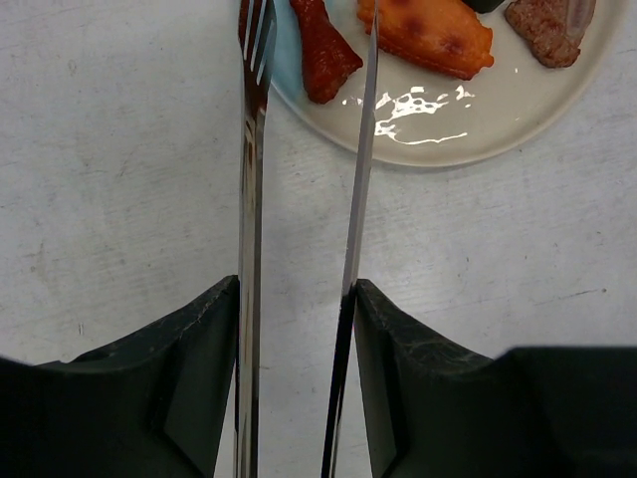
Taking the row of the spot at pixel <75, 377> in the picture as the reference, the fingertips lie above it.
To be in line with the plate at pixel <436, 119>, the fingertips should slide 2.9 in to the right.
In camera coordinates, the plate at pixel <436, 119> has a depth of 8.5 in.
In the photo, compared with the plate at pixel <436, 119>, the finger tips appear lower.
